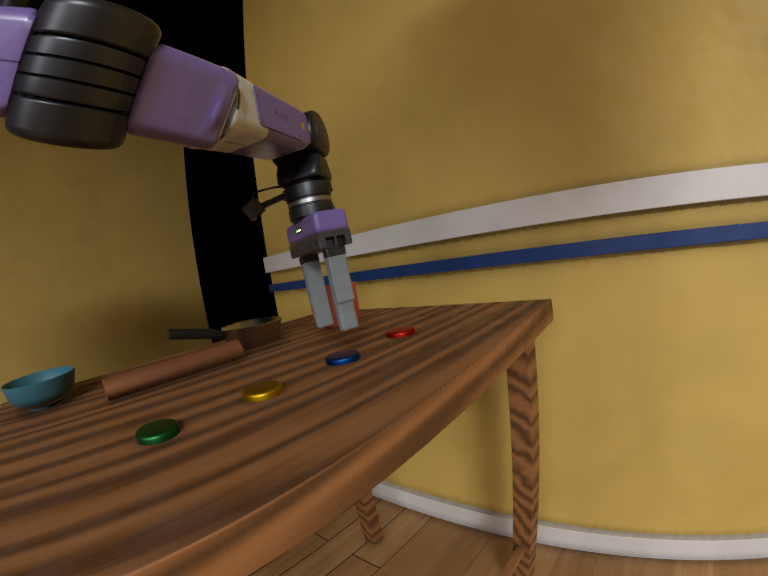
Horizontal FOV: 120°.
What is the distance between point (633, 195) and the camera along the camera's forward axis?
0.66 metres

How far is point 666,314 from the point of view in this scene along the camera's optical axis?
26.51 inches

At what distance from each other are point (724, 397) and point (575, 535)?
24.27 inches

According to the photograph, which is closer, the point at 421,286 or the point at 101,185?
the point at 421,286

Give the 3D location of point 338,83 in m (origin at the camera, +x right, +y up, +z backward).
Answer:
(-0.163, 0.734, -1.171)

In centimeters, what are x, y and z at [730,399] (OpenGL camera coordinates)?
(83.3, -26.8, -57.2)

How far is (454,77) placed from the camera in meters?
0.90

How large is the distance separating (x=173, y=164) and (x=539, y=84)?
9.597ft

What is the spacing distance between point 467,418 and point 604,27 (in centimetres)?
117.0

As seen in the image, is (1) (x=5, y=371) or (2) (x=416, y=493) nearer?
(2) (x=416, y=493)

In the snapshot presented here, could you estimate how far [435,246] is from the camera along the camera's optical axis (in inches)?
41.44

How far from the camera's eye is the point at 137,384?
0.47 meters

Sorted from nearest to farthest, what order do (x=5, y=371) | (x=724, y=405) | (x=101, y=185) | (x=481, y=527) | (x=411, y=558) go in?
(x=724, y=405) < (x=411, y=558) < (x=481, y=527) < (x=5, y=371) < (x=101, y=185)

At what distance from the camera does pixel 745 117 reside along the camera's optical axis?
458 millimetres

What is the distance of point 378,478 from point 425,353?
9.13 inches

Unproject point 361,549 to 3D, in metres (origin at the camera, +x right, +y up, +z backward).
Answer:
(-0.081, -0.940, -1.086)

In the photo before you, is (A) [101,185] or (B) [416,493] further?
(A) [101,185]

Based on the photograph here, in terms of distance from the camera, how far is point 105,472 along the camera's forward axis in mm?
230

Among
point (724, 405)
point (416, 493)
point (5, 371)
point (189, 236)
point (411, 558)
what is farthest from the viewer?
point (189, 236)

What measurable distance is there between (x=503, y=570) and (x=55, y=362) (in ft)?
9.42

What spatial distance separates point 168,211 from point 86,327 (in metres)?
1.15

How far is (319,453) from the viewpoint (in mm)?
259

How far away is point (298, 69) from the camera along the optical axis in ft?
4.23
